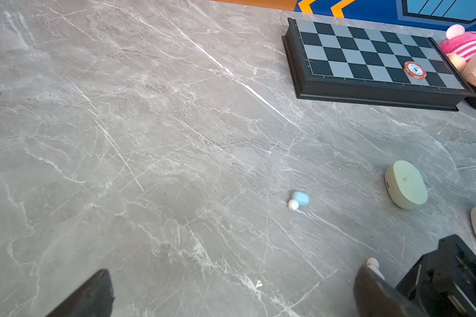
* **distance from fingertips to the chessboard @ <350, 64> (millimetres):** 416
